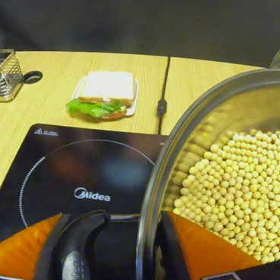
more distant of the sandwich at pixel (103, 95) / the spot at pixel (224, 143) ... The sandwich at pixel (103, 95)
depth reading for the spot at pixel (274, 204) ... 176 mm
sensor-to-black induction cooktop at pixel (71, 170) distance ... 291 mm
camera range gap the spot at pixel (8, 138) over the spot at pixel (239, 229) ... 194 mm
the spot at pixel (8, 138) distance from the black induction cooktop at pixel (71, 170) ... 157 mm
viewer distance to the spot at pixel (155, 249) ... 115 mm
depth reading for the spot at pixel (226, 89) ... 171 mm
